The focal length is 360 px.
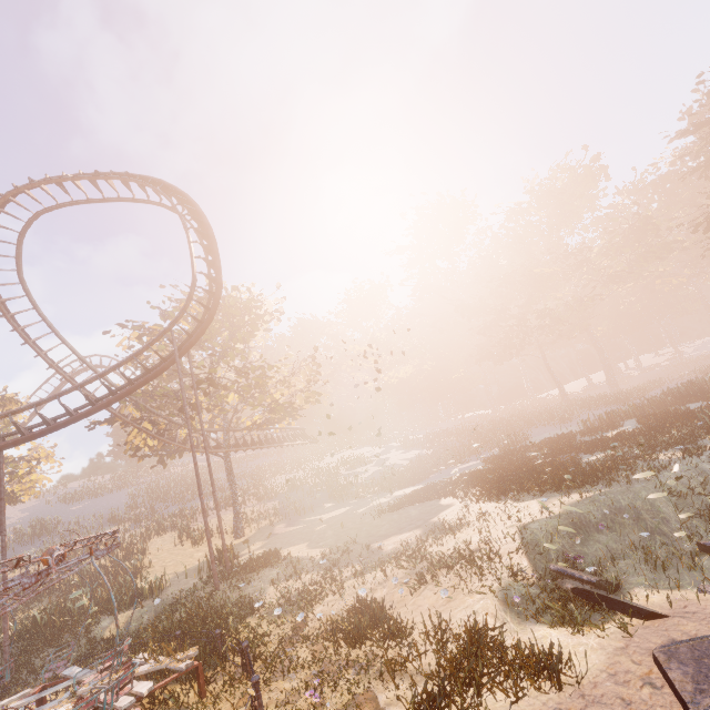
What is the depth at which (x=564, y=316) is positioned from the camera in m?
49.2

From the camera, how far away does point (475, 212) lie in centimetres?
6109

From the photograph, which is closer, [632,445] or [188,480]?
[632,445]

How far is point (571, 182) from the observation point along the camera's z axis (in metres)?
55.4

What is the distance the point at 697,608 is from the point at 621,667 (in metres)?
2.05

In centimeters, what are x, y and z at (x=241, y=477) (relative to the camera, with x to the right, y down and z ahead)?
(-1663, 1792, 5191)

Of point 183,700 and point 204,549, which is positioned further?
point 204,549

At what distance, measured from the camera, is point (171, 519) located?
32781mm

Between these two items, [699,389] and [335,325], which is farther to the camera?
[335,325]

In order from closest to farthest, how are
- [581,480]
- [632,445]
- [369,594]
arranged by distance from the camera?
1. [369,594]
2. [581,480]
3. [632,445]

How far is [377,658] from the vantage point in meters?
7.31

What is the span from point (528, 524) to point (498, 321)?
45.0 metres

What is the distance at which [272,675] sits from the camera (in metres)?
7.93

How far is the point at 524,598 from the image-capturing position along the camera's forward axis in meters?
7.89

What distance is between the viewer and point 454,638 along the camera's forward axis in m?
6.82

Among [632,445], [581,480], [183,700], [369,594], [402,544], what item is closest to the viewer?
[183,700]

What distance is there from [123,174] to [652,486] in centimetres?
2805

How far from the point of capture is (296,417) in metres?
33.4

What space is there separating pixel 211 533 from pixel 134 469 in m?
57.8

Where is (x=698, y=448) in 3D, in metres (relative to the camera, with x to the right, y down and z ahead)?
(11.17, 3.05, 11.55)

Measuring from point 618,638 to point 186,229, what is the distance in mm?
21490

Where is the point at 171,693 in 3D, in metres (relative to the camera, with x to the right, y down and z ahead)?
(-4.23, 7.80, 8.17)

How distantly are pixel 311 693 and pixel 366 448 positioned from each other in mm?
47479
